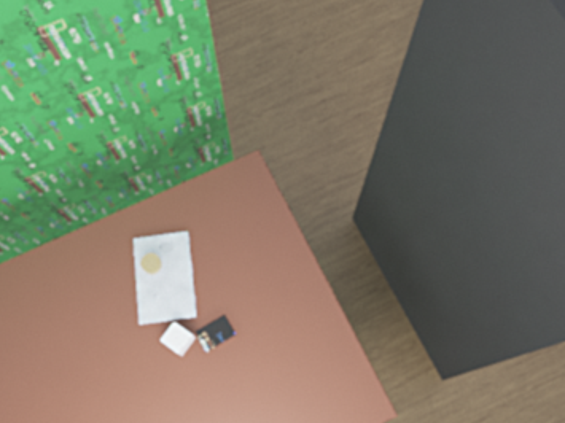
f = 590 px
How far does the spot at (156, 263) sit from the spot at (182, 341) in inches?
5.8 inches
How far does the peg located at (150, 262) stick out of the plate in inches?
0.6 inches
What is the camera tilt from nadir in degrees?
21 deg
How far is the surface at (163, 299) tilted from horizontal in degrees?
2 deg
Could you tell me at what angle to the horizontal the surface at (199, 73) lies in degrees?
90 deg
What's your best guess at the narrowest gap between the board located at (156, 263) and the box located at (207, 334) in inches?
0.9 inches
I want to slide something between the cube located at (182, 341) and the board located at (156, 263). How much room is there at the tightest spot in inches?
0.4 inches
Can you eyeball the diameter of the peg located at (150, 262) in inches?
1.4 inches
